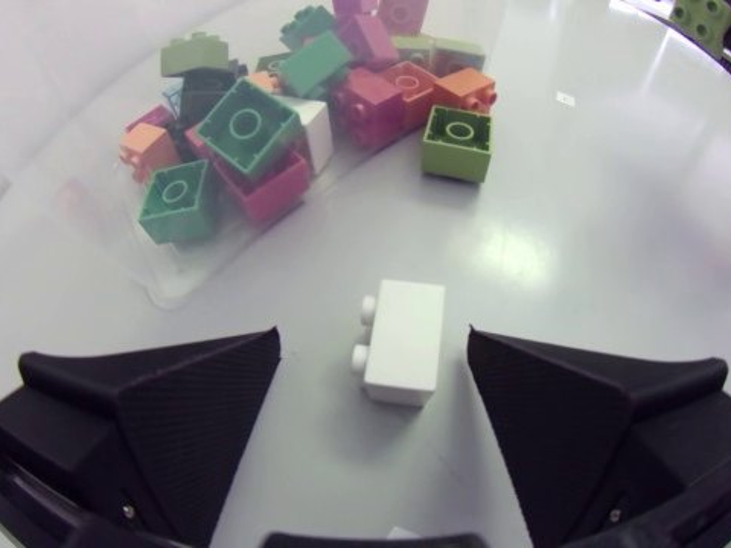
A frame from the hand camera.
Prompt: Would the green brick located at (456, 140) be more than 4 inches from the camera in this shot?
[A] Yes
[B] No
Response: [A]

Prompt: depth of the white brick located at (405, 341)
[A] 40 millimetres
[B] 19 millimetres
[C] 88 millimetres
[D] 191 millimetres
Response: [C]

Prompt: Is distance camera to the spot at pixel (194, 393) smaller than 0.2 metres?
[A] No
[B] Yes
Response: [B]

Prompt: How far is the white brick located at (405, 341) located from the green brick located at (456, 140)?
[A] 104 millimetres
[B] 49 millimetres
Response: [A]

